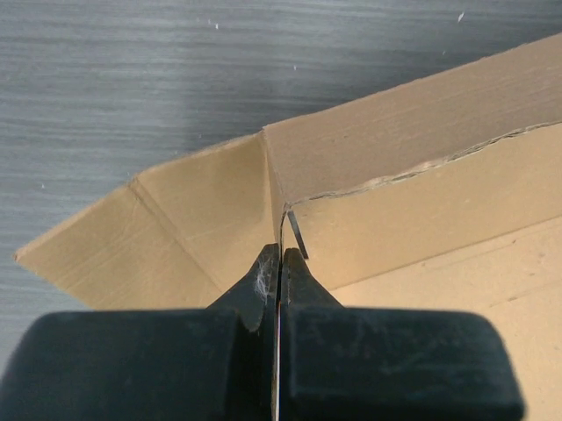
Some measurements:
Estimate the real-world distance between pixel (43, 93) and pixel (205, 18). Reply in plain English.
It's about 13.7 cm.
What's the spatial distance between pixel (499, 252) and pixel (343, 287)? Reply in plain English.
Approximately 12.8 cm.
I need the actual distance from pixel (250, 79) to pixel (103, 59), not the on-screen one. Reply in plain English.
roughly 11.3 cm
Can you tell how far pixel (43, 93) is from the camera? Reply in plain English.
Roughly 26.1 cm.
